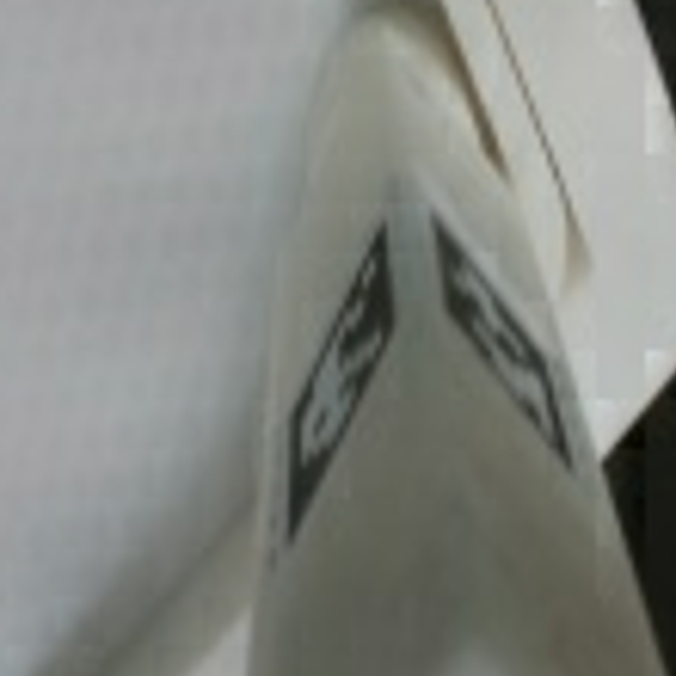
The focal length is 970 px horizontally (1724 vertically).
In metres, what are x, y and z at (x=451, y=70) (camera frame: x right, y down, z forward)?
(0.021, -0.027, 0.175)

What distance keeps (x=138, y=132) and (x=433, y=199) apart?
0.278 ft

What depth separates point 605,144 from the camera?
170 millimetres

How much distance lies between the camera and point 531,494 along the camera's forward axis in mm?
95

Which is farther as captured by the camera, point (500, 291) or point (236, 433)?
point (236, 433)

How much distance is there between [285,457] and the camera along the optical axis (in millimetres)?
127

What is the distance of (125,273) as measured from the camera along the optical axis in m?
0.200

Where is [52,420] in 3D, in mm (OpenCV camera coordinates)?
(-57, 9, 207)

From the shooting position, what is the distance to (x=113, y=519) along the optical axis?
0.212 metres

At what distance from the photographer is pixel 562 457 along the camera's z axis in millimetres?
110

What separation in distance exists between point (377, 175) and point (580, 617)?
5.8cm

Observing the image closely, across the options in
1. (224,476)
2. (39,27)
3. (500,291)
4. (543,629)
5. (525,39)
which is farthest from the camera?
(224,476)

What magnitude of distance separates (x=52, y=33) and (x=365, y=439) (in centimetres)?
11.1

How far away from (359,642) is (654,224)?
0.109m

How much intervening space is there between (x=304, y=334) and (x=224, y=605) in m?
0.067

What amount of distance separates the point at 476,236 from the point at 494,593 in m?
0.063

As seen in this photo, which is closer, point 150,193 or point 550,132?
point 550,132

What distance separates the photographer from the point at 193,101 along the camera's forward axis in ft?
0.632

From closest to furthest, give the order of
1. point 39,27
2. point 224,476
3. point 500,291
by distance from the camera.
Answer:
point 500,291 → point 39,27 → point 224,476

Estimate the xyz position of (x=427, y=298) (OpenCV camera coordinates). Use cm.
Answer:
(1.0, -0.2, 10.6)

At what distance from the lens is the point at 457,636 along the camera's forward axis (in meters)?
0.070

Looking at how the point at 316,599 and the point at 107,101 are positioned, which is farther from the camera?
the point at 107,101

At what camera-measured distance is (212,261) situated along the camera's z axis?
200 millimetres
